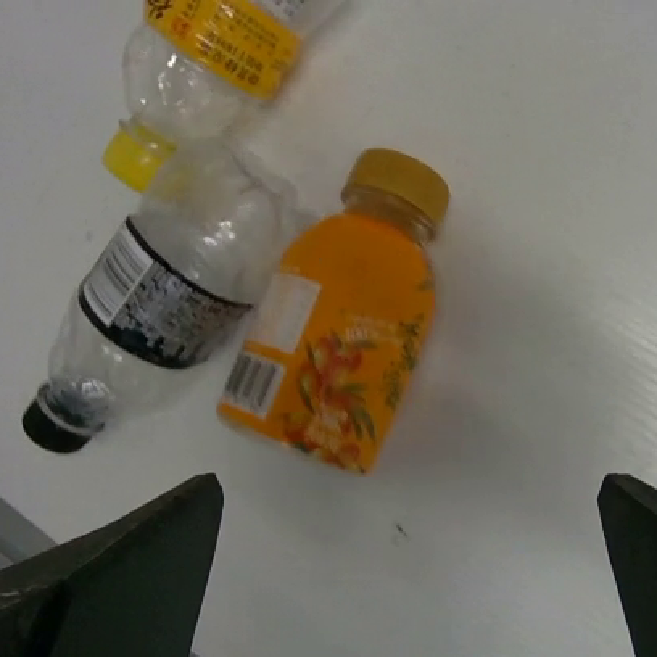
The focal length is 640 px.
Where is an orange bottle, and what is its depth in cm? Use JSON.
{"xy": [332, 363], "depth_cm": 21.5}
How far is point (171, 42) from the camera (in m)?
0.24
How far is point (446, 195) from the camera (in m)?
0.25
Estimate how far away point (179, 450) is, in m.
0.30
